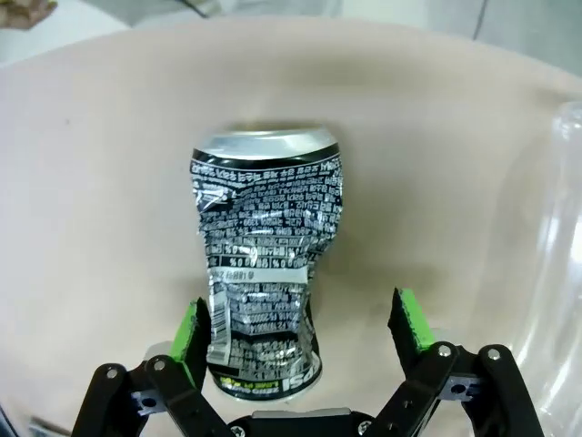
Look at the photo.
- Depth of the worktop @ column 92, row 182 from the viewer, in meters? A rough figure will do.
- It's 0.15 m away.
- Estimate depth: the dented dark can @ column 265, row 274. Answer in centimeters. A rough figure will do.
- Depth: 12 cm.
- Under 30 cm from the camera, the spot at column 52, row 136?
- Yes.
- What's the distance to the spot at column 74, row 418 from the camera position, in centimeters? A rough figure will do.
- 21 cm or so.
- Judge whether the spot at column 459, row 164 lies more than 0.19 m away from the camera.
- No.
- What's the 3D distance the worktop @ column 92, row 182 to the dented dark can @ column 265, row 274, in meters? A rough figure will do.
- I get 0.11 m.
